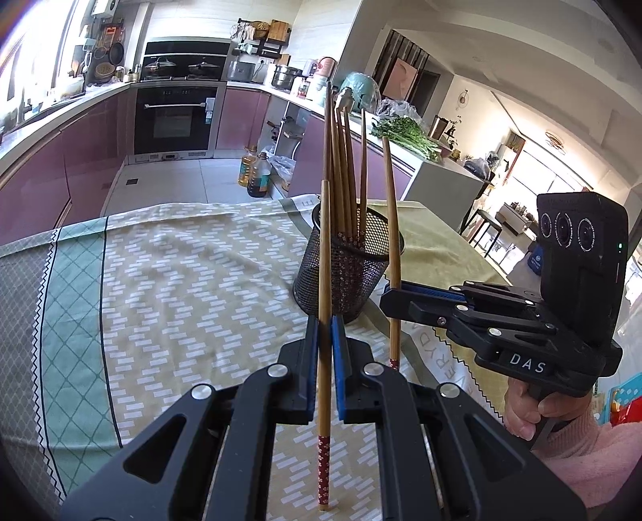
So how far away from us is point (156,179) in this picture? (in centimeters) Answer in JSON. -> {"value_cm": 160}
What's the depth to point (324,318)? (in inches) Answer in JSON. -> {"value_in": 5}
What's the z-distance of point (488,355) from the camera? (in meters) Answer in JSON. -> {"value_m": 0.09}
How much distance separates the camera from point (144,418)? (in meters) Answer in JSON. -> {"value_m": 0.12}
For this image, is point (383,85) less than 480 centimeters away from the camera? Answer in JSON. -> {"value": true}
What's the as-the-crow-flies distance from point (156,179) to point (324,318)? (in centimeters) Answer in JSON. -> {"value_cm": 213}
